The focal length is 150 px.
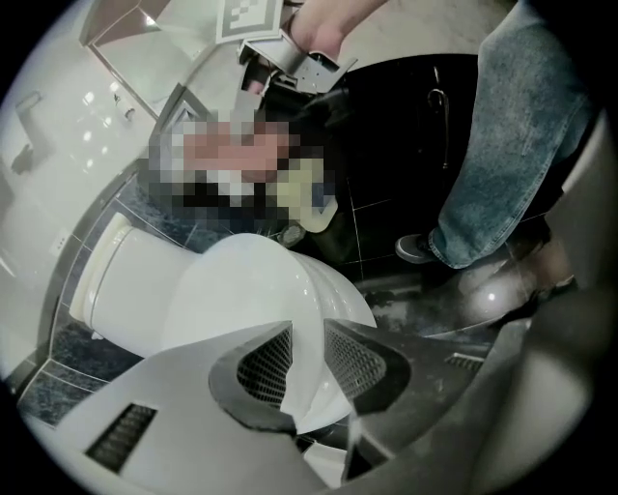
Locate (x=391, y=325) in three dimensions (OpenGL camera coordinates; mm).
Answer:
(328, -305, -468)

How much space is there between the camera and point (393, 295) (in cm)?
50.7

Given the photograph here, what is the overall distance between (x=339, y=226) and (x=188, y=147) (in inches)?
27.20

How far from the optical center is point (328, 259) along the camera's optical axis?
2.322 feet

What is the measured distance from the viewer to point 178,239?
1.872 feet

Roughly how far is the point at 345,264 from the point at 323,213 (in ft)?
0.893

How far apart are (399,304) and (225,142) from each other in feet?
2.230

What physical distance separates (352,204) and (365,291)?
0.459 metres

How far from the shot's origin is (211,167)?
184mm

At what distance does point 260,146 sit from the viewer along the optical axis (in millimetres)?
172

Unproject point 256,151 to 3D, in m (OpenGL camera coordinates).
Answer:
(-0.069, 0.131, -0.176)

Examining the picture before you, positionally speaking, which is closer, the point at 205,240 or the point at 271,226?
the point at 205,240

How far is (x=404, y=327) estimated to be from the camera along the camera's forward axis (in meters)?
0.443

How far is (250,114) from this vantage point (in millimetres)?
136

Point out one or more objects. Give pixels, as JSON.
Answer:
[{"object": "toilet lid", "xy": [241, 289]}]

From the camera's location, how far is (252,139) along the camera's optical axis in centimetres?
16.3
